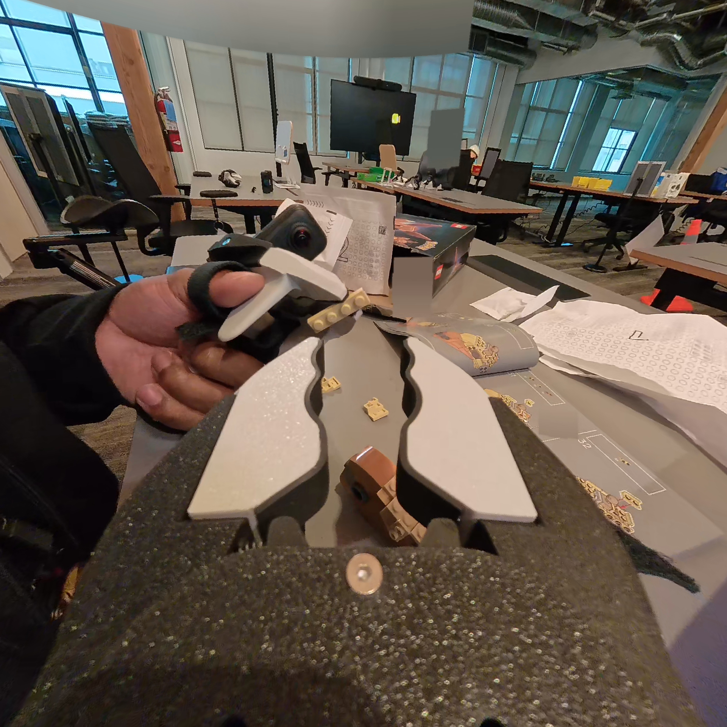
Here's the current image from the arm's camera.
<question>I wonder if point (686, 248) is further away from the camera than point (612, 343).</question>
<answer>Yes</answer>
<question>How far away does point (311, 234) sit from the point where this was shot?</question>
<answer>Its depth is about 26.5 cm.</answer>
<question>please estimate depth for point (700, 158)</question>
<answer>Maybe 467.0 cm.</answer>
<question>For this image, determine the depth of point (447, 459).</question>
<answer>Depth: 7.4 cm.</answer>
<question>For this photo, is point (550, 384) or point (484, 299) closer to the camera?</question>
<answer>I'd say point (550, 384).</answer>
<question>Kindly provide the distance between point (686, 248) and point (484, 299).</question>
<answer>The distance is about 179.2 cm.</answer>
